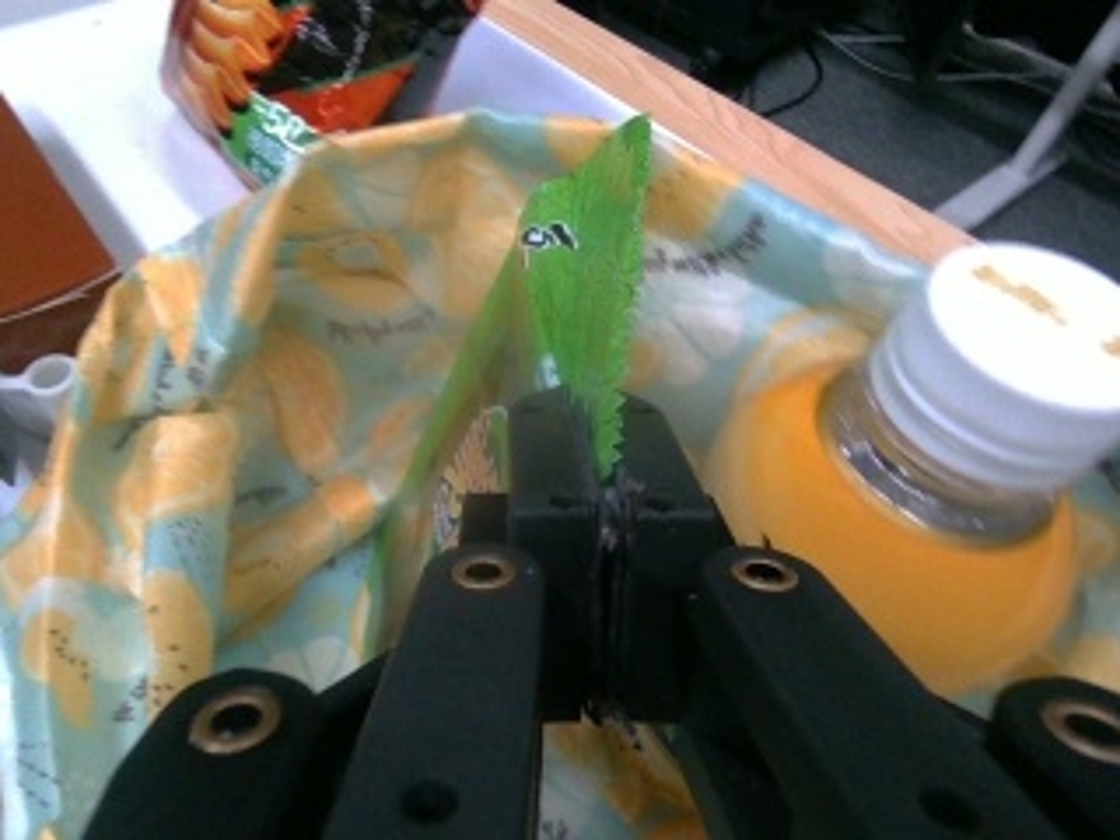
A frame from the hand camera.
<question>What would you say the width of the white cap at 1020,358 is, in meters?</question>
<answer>0.029</answer>
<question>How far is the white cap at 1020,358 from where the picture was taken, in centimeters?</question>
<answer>9.1</answer>
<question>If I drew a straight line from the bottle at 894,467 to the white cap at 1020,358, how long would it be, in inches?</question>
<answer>0.9</answer>
